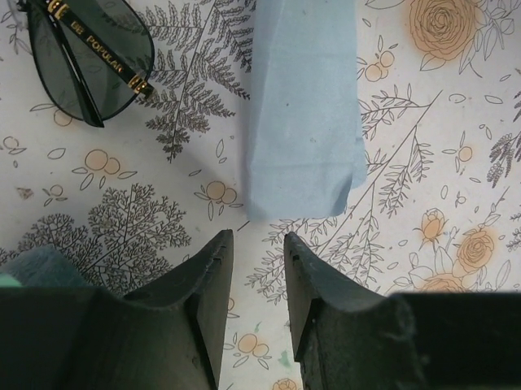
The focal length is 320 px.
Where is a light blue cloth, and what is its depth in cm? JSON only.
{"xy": [304, 154], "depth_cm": 17.2}
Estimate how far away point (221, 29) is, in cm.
15.3
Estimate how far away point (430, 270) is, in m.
0.202
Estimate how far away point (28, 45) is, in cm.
14.0
